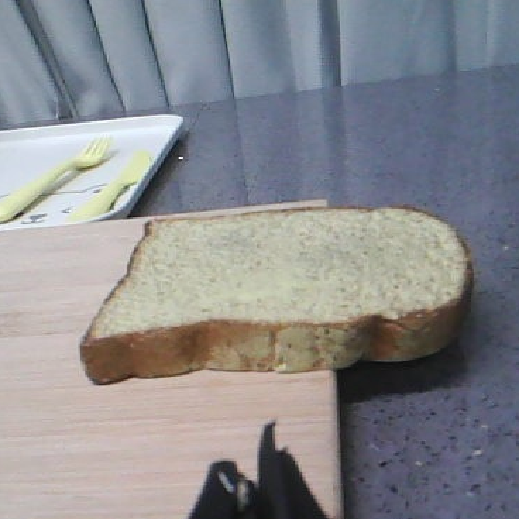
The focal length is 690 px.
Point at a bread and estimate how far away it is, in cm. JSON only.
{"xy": [306, 288], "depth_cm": 26.4}
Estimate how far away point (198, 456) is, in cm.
21.2
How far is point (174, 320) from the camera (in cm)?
25.4
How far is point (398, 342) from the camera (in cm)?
24.0
